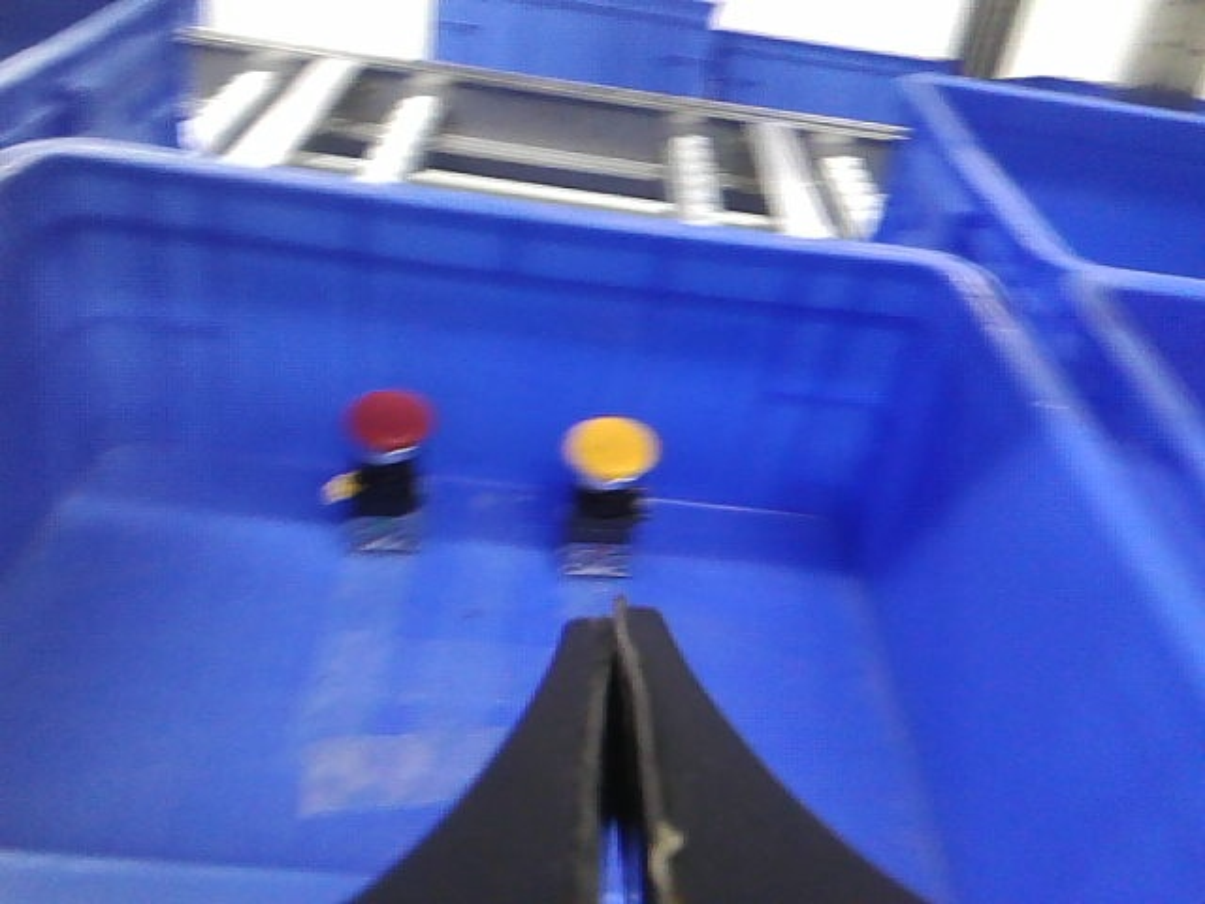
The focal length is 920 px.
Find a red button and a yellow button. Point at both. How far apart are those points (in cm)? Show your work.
Red button: at (386, 419), depth: about 40.8 cm
Yellow button: at (609, 451), depth: about 40.6 cm
Offset across the image: about 9.9 cm
Depth offset = 40.8 - 40.6 = 0.2 cm
Straight-line distance = sqrt(offset across the image^2 + depth offset^2) = sqrt(9.9^2 + 0.2^2) = 9.9 cm
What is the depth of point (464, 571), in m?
0.438
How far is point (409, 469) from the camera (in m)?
0.416
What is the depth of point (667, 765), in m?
0.080
